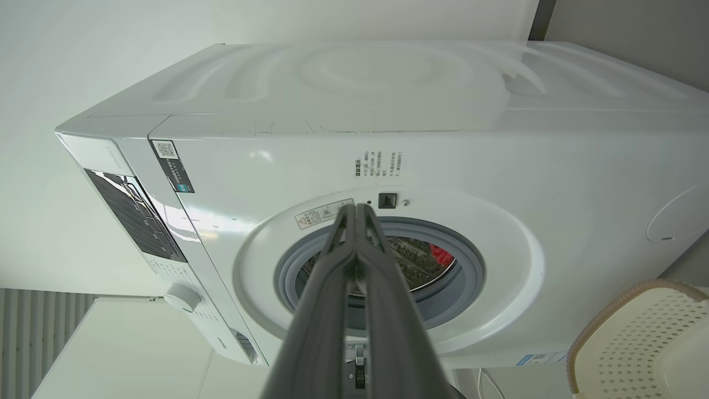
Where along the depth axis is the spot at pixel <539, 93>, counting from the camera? It's roughly 343 millimeters from the lens.
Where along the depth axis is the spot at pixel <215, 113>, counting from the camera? It's roughly 299 millimeters from the lens.
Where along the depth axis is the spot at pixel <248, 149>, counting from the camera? It's roughly 270 millimeters from the lens.
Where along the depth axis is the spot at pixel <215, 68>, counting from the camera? It's roughly 451 millimeters from the lens.
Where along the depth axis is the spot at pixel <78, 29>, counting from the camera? It's roughly 693 millimeters from the lens.
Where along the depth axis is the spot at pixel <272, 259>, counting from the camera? It's roughly 405 millimeters from the lens.
